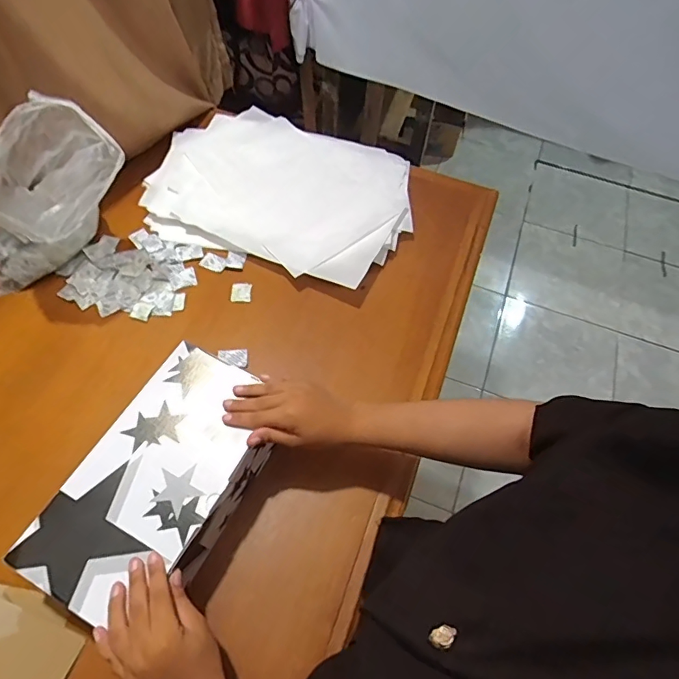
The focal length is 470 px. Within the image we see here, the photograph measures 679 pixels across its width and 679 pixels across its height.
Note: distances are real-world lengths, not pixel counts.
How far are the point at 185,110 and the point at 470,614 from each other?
913 mm

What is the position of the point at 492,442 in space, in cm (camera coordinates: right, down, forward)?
(14.9, 10.1, 46.1)

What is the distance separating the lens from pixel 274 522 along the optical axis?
56.7 cm

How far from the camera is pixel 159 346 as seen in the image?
0.677 m

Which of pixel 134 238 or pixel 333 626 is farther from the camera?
pixel 134 238

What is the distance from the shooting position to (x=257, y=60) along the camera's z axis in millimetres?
1693

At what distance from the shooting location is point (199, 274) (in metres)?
0.736

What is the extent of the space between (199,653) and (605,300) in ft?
5.081

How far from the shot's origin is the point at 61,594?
0.434m

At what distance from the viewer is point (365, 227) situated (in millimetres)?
746

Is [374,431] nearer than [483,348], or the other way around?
[374,431]

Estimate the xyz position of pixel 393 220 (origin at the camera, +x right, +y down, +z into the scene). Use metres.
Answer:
(0.086, -0.191, 0.752)

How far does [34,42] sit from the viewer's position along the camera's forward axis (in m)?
0.576

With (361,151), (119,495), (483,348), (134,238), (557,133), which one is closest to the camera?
(119,495)

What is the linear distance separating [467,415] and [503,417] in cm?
3.4

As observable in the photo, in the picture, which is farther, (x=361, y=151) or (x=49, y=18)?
(x=361, y=151)

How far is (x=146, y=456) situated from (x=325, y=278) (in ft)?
1.143

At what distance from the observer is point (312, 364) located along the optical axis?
2.321ft

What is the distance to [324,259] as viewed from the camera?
2.376ft

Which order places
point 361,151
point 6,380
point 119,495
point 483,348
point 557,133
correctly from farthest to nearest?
point 483,348 → point 557,133 → point 361,151 → point 6,380 → point 119,495

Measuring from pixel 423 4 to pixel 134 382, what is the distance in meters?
0.919

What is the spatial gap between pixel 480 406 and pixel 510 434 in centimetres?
3.8

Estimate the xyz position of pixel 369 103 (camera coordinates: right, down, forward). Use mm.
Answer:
(97, -772, 1543)
